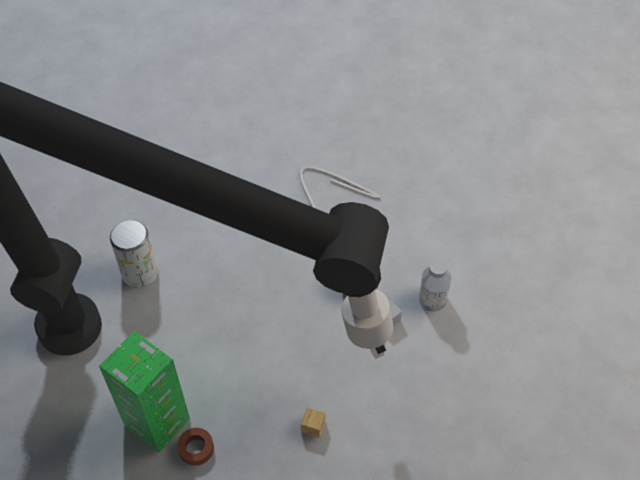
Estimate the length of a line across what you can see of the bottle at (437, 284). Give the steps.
Actual size: about 4.7 cm
Opposite edges: (421, 282), (449, 287)
Size in pixels = sqrt((449 - 421)^2 + (287 - 282)^2) = 28 px
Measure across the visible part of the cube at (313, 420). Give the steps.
Actual size: about 4.2 cm
Opposite edges: (308, 434), (317, 410)
Size in pixels = sqrt((317 - 308)^2 + (434 - 410)^2) = 26 px
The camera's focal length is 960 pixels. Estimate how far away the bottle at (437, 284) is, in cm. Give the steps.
Distance from the camera = focal length * actual size / size in pixels = 960 * 4.7 / 28 = 161.1 cm
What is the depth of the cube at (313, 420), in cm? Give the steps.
Distance from the camera = focal length * actual size / size in pixels = 960 * 4.2 / 26 = 155.1 cm
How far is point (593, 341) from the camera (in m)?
1.642
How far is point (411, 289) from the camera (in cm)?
170.6
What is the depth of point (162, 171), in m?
1.193
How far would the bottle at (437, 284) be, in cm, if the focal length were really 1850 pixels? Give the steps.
Distance from the camera = focal length * actual size / size in pixels = 1850 * 4.7 / 28 = 310.5 cm
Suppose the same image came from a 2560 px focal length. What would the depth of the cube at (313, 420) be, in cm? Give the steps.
Distance from the camera = focal length * actual size / size in pixels = 2560 * 4.2 / 26 = 413.5 cm
